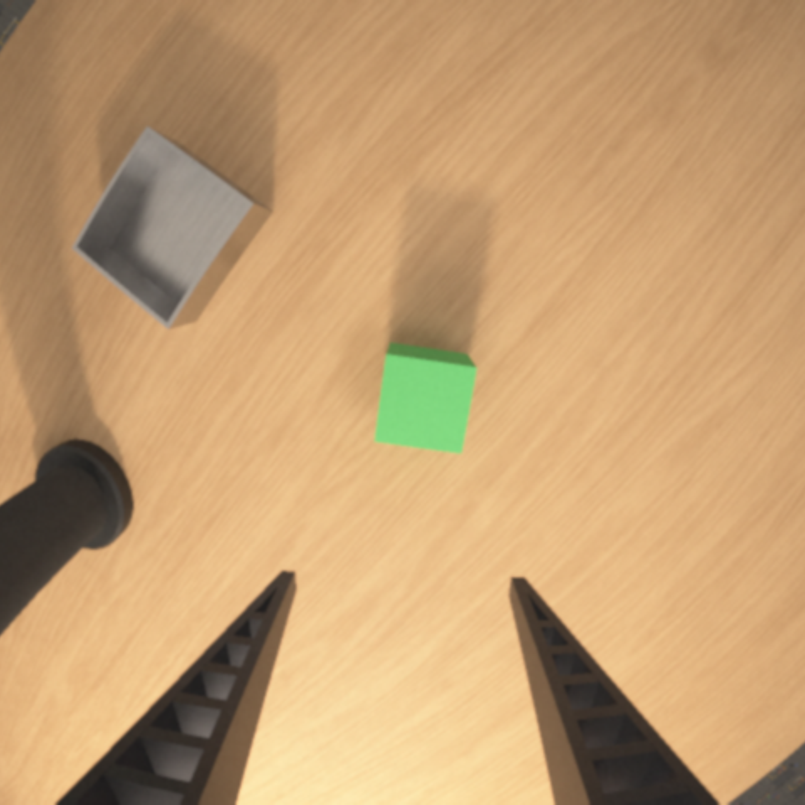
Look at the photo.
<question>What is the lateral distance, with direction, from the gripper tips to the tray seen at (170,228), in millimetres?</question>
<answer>Left 162 millimetres</answer>
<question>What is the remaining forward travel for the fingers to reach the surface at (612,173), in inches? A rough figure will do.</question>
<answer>9 inches</answer>
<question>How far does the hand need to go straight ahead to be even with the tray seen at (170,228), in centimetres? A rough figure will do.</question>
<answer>23 centimetres</answer>
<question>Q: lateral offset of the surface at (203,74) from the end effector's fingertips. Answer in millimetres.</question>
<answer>Left 142 millimetres</answer>
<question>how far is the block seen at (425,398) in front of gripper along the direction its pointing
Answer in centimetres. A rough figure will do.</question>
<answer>18 centimetres</answer>
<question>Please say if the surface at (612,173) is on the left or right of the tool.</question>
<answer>Right</answer>
